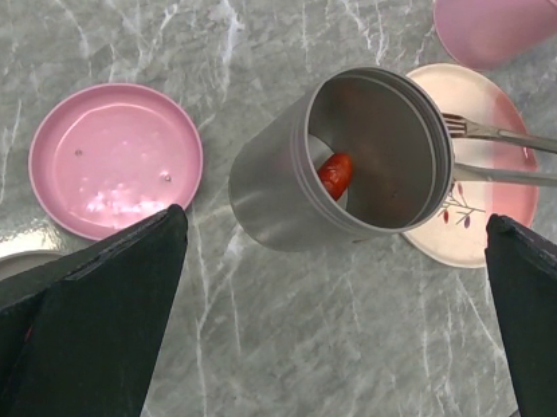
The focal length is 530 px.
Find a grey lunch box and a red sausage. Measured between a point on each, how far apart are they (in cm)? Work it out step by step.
Grey lunch box: pixel (270, 205), depth ≈ 36.2 cm
Red sausage: pixel (336, 174), depth ≈ 43.2 cm
Difference in the image plane ≈ 4.7 cm
Depth difference = 43.2 − 36.2 = 7.0 cm
Total distance = √(difference in the image plane² + depth difference²) = √(4.7² + 7.0²) = 8.4 cm
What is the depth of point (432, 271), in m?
0.501
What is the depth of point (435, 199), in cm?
33.2
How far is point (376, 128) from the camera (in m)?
0.392
